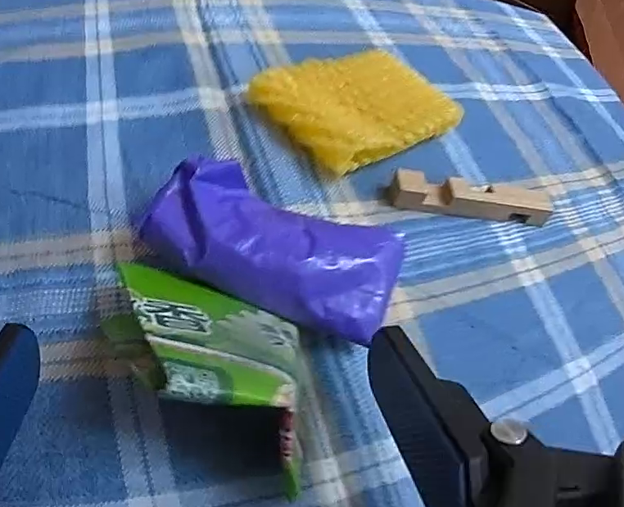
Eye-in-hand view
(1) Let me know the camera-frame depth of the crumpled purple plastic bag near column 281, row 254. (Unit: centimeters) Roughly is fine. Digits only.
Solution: 14
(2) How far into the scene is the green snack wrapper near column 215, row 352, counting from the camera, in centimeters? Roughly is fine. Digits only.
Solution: 10
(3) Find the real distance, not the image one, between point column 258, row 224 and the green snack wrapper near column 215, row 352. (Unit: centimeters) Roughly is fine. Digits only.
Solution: 5
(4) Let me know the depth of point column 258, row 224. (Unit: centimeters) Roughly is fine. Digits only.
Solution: 14
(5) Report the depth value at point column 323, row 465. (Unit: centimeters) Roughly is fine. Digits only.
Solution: 13
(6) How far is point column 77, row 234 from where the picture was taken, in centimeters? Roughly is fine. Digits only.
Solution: 15
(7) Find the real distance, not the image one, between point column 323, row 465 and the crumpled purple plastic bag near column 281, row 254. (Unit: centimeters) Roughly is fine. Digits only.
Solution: 6
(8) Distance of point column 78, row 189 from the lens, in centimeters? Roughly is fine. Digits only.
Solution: 16
